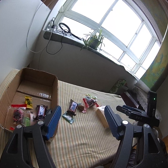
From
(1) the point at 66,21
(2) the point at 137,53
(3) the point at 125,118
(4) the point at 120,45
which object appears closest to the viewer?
(3) the point at 125,118

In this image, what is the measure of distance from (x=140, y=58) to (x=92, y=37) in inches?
76.41

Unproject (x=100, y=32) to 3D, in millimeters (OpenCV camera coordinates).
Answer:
(188, -564, 731)

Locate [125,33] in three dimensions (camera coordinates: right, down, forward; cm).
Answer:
(94.5, -116.3, 136.5)

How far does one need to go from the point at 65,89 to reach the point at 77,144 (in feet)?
0.86

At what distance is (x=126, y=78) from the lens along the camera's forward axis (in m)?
1.09

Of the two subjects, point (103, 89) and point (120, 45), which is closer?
point (103, 89)

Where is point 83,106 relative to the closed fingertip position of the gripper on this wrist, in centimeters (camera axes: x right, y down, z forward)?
(0.1, 5.9, 21.1)

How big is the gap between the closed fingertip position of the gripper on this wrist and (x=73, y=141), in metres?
0.17

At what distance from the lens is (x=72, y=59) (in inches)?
29.46

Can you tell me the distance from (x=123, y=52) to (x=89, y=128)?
191.8cm

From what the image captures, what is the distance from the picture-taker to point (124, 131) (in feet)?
0.20

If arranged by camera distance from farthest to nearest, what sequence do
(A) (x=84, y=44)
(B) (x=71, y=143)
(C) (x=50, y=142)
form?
(A) (x=84, y=44) → (B) (x=71, y=143) → (C) (x=50, y=142)

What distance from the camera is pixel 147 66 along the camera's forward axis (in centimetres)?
176.1

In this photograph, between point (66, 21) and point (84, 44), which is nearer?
point (84, 44)

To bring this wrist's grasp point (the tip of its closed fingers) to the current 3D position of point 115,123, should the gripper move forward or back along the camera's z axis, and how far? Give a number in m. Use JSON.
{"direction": "back", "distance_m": 0.055}

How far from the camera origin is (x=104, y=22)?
1166 mm

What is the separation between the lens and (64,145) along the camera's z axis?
180mm

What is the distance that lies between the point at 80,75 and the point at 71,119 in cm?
65.0

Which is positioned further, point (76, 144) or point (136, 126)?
point (76, 144)

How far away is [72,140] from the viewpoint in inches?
8.21

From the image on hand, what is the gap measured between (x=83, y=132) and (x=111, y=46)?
1724 millimetres

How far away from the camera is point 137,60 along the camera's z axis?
6.025 feet

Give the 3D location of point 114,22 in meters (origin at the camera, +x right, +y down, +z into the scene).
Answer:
(0.623, -1.274, 1.180)

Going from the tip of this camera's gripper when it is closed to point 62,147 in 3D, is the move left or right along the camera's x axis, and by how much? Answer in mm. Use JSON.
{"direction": "left", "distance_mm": 60}

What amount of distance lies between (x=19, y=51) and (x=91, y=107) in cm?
50.8

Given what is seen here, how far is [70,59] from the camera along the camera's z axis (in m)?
0.75
